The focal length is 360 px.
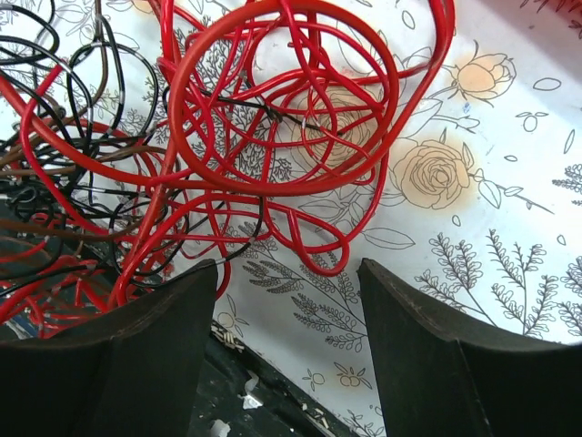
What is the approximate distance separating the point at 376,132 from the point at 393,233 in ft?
0.14

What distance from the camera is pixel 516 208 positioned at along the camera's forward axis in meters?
0.14

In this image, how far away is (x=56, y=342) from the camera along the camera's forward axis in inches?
2.51

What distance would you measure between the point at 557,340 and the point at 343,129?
0.12 metres

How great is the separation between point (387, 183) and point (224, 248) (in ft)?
0.26

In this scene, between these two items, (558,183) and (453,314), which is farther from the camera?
(558,183)

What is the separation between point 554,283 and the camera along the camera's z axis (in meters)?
0.14

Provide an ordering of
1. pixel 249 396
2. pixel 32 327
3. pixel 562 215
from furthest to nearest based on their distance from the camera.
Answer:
pixel 32 327, pixel 249 396, pixel 562 215

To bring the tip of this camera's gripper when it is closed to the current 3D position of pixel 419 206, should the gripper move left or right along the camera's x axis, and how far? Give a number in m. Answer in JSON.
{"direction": "right", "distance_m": 0.053}

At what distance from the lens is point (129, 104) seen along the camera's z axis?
0.552 ft

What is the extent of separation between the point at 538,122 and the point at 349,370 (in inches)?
4.98

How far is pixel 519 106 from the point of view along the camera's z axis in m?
0.13

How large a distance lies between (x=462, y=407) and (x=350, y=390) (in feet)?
0.37

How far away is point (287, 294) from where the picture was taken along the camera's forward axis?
164mm

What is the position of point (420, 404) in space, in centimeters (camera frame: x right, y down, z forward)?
(3.0, 4.2, 8.1)

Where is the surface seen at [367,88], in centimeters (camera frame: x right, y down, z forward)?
(3.0, -5.3, 14.0)

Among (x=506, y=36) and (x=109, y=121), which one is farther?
(x=109, y=121)

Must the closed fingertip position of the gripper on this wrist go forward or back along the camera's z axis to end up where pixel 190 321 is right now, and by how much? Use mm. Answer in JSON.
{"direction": "back", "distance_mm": 40}

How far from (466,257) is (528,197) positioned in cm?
3.1

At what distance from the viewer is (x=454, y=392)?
2.53 inches

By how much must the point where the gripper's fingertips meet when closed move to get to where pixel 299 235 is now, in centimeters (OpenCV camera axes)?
(0.5, -1.4, 0.5)

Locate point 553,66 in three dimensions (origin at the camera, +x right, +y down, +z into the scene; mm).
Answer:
(92, -55, 124)

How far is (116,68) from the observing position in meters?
0.17

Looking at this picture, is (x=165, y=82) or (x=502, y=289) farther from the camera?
(x=165, y=82)

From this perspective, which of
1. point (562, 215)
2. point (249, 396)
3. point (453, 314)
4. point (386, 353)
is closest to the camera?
point (453, 314)

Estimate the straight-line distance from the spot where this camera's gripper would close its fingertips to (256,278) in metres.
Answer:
0.02

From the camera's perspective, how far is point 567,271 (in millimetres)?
134
